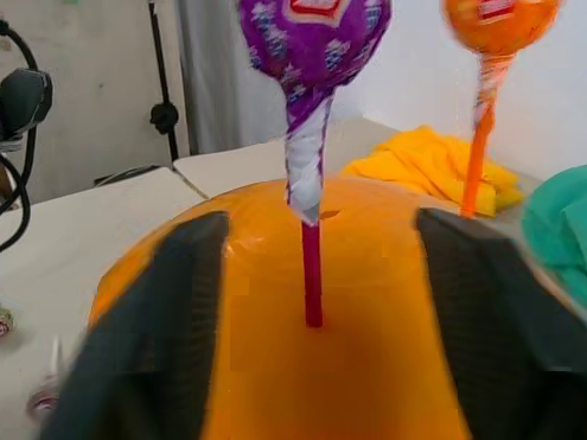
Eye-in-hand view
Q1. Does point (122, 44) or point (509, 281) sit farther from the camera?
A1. point (122, 44)

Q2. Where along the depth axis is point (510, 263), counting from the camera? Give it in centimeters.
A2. 7.4 centimetres

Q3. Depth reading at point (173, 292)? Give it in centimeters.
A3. 7.2 centimetres

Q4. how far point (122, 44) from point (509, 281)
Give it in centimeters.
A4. 105.4 centimetres

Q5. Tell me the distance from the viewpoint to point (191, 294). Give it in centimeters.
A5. 7.4 centimetres

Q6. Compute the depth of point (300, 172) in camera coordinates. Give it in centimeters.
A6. 10.3 centimetres

